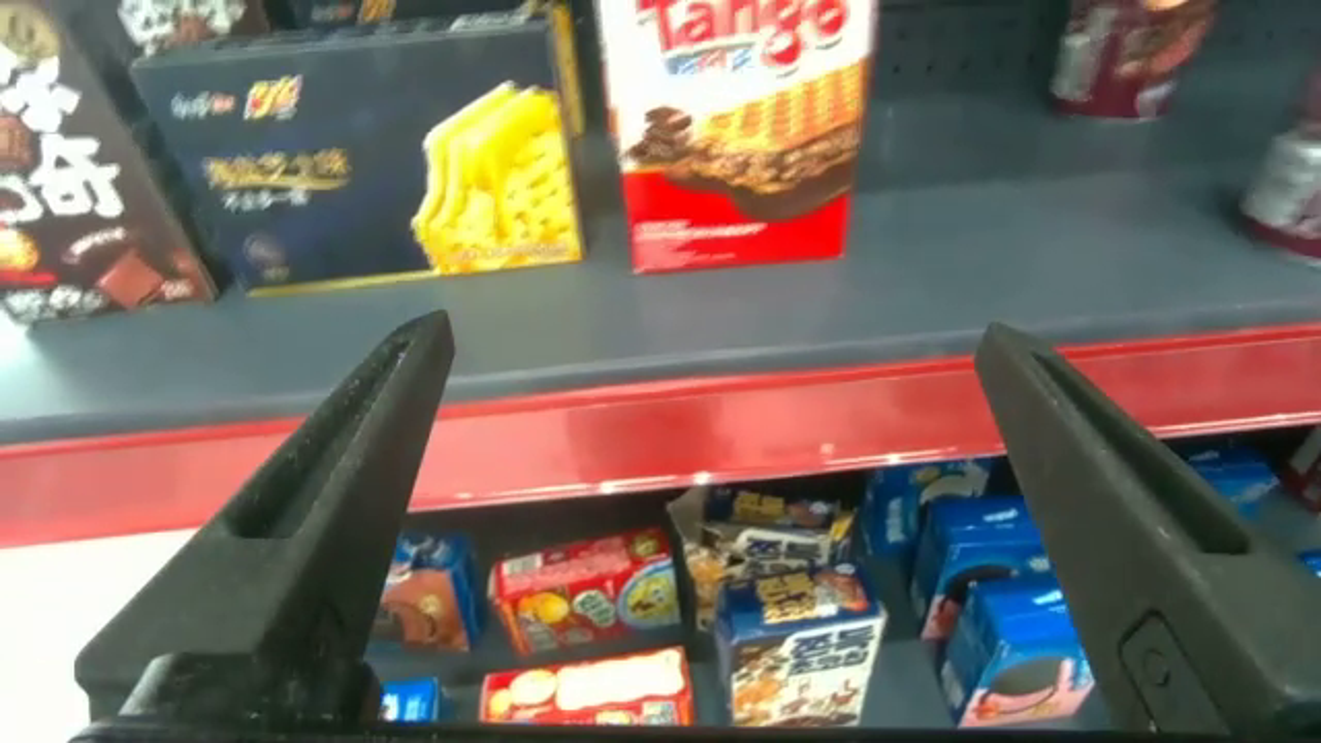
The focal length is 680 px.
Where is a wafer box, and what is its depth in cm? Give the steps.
Position in the image: (735, 75)
Edges: (616, 136), (861, 136)
Apparent span = 861 - 616 = 245 px
Physical span ≈ 9.7 cm
Depth = focal length * physical span / apparent span = 680 * 9.7 / 245 = 26.9 cm
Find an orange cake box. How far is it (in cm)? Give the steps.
Position in the image: (626, 690)
Edges: (484, 686), (690, 686)
Apparent span = 690 - 484 = 206 px
Physical span ≈ 15.4 cm
Depth = focal length * physical span / apparent span = 680 * 15.4 / 206 = 50.8 cm
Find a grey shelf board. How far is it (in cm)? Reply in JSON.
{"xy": [1043, 219], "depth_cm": 32.2}
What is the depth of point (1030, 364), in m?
0.111
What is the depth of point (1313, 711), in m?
0.062
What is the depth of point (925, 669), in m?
0.563
